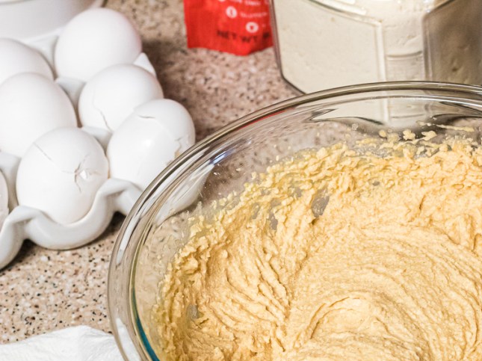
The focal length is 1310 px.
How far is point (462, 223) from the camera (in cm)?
66.6
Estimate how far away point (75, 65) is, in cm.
77.5
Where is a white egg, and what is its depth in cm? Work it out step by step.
Position in the image: (62, 174)
Edges: (36, 208), (91, 136)
Size in the image = √((91 − 36)² + (208 − 136)²) = 91 px
Actual size ≈ 4.8 cm
Distance = focal length × actual size ÷ size in the image = 1310 × 4.8 ÷ 91 = 69.1 cm
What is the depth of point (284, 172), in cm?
67.0
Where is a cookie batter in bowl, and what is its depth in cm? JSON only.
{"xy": [400, 299], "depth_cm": 63.4}
